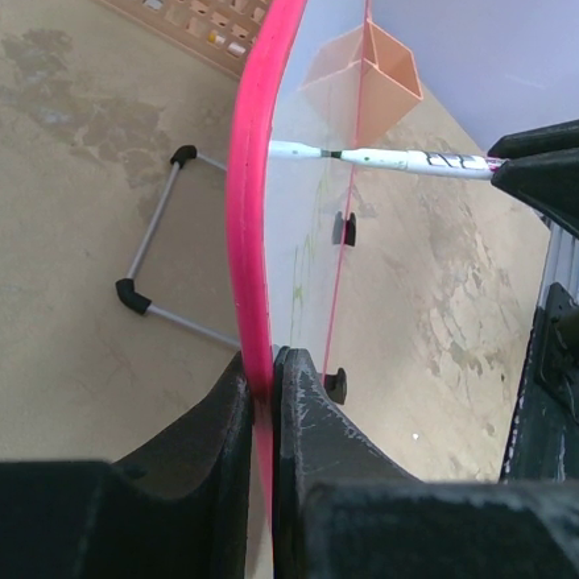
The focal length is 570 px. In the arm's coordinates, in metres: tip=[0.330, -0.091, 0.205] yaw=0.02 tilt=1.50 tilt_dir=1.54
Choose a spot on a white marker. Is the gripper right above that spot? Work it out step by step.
White marker: at (439, 164)
Spot straight below the gripper: (59, 519)
Offset right in the image ~ 0.077 m
Offset up in the image ~ 0.118 m
Image right, in the arm's axes = (cos(yaw), sin(yaw)) = (cos(0.02), sin(0.02)) = (1.000, 0.020)
Image up, in the arm's axes = (-sin(yaw), cos(yaw)) = (-0.020, 1.000)
Move = offset right * image right + offset up * image up = 0.077 * (1.000, 0.020) + 0.118 * (-0.020, 1.000) = (0.075, 0.120) m
Goal = tip + move = (0.330, -0.091) + (0.075, 0.120) = (0.405, 0.029) m
Distance to move = sqrt(0.075**2 + 0.120**2) = 0.142 m
Lined up (within 0.02 m)? 0.142 >= 0.02, so no
